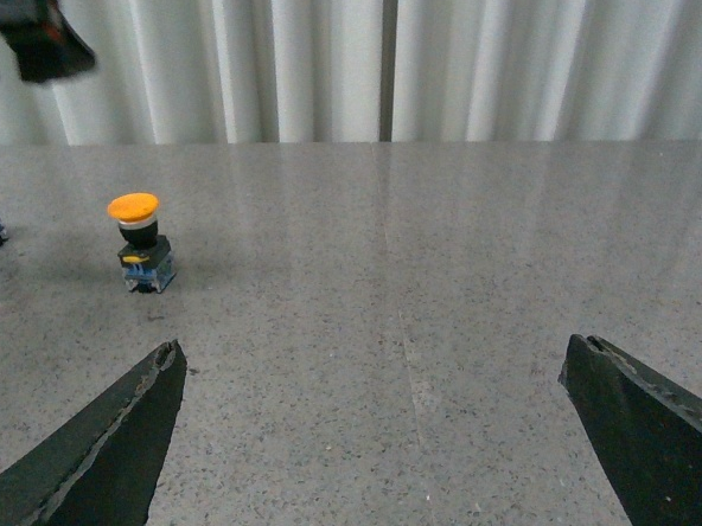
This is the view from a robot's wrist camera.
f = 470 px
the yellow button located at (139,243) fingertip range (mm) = 307
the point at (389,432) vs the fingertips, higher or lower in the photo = lower
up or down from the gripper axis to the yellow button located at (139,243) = down
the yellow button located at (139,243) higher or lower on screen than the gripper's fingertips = higher
